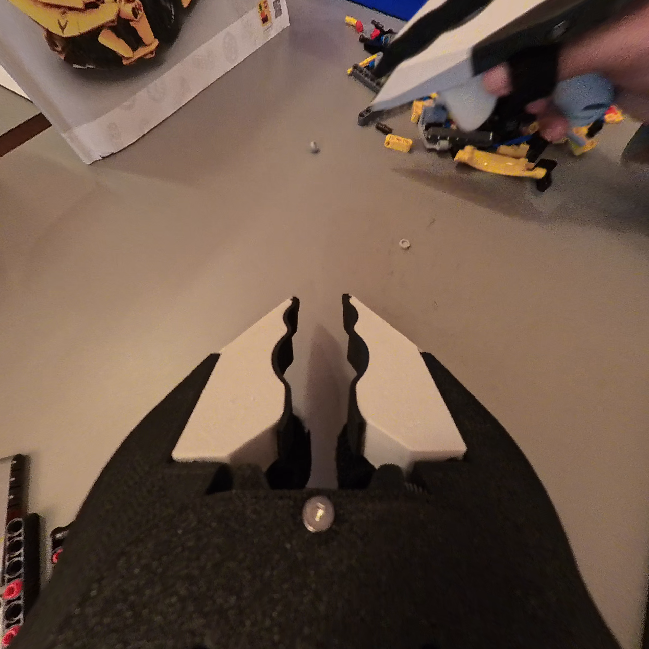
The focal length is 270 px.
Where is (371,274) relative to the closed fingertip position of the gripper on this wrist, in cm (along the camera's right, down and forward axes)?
(3.4, -2.2, 4.4)

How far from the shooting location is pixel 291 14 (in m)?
0.311

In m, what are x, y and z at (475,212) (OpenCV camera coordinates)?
(0.124, -0.092, 0.223)

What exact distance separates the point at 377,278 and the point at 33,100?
0.251 meters

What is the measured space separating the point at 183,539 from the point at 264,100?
0.326 m

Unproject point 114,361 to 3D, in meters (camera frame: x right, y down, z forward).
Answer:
(-0.126, 0.022, 0.163)

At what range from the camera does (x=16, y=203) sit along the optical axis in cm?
19.8

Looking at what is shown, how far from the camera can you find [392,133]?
251 millimetres

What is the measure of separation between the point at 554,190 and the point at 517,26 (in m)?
0.153

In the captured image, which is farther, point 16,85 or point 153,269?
point 16,85

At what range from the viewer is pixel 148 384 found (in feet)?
0.525

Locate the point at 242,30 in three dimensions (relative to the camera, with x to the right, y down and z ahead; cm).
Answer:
(-7.9, -28.5, 26.3)

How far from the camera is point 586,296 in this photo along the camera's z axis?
0.200m

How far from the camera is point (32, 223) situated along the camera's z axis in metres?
0.193

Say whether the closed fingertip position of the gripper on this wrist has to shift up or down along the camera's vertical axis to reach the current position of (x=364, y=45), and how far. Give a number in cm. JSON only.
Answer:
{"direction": "up", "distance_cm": 28.3}

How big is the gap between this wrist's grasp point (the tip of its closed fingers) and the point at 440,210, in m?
0.141

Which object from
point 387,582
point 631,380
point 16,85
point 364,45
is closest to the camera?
point 387,582

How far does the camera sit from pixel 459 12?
166mm

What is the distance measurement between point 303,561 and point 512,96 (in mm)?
249

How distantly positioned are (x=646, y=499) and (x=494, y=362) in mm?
105

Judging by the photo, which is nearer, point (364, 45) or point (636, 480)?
point (636, 480)

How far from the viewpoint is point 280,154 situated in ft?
0.763

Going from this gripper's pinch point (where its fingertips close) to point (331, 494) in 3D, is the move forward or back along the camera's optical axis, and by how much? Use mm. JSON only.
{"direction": "back", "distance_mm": 100}

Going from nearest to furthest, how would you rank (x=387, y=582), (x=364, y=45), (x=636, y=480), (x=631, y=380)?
1. (x=387, y=582)
2. (x=636, y=480)
3. (x=631, y=380)
4. (x=364, y=45)

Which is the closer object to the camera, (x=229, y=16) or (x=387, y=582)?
(x=387, y=582)

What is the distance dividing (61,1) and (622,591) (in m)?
0.446

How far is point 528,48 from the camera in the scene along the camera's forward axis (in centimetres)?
14.2
